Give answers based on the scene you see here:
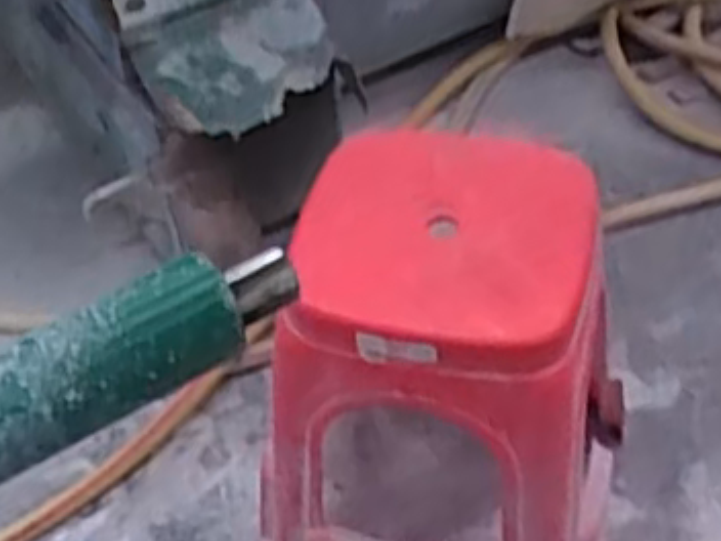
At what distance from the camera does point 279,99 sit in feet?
4.907

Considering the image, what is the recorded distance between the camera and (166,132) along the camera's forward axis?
1.446m

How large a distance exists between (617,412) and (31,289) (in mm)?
910

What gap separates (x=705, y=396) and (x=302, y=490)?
640 millimetres

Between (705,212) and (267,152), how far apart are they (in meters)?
0.727

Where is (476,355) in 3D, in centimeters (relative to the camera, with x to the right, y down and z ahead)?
(10.3, 7.7, 106.7)

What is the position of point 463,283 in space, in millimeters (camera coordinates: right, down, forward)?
(97, 12, 1119)

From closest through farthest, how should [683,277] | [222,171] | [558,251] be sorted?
[558,251]
[222,171]
[683,277]

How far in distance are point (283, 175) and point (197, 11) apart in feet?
0.836

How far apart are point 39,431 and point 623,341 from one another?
1.052 metres

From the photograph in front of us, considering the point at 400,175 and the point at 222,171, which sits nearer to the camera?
the point at 400,175

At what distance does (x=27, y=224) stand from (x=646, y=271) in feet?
3.097

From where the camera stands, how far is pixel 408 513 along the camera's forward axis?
59.70 inches

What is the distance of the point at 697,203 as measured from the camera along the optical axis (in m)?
1.858

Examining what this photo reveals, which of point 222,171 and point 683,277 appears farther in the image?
point 683,277

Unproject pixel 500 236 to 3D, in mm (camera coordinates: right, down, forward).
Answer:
(135, -33, 1148)

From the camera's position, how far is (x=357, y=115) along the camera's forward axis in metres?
1.942

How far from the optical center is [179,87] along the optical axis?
57.30 inches

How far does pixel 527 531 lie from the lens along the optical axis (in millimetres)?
1249

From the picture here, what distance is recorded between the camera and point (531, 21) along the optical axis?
201.3 cm

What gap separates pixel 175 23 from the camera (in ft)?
4.907

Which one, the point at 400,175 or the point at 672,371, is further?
the point at 672,371

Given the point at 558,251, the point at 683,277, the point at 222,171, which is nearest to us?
the point at 558,251
